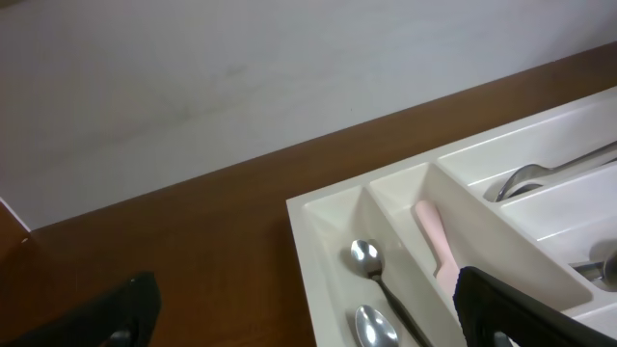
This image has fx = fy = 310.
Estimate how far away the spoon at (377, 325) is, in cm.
24.8
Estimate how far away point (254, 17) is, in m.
0.516
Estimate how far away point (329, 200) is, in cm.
35.7
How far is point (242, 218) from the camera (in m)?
0.456
